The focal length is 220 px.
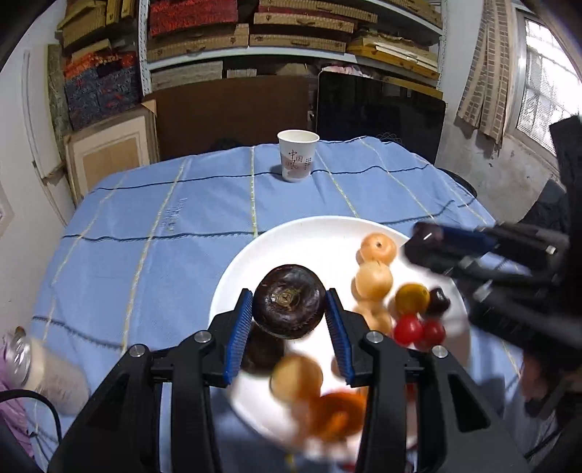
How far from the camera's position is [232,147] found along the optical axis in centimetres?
111.2

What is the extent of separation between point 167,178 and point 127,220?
0.463ft

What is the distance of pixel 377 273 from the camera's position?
0.208 metres

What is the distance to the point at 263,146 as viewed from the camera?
50.4cm

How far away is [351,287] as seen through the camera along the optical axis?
9.16 inches

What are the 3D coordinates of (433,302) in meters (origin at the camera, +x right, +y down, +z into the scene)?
(0.151, 0.065, 0.190)

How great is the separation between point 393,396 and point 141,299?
25.7cm

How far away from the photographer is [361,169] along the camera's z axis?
0.454 m

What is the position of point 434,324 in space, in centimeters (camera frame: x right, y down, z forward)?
(14.0, 8.1, 17.0)

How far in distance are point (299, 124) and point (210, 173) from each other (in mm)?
911

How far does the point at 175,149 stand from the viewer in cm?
101.9

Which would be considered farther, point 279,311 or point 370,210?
point 370,210

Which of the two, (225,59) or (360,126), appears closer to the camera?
(225,59)

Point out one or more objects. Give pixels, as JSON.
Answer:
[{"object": "bottle", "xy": [39, 368]}]

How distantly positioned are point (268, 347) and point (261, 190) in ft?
0.904

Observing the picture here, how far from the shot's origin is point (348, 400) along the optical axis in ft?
0.376

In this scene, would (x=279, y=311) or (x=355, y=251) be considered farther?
(x=355, y=251)

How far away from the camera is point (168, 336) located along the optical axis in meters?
0.187
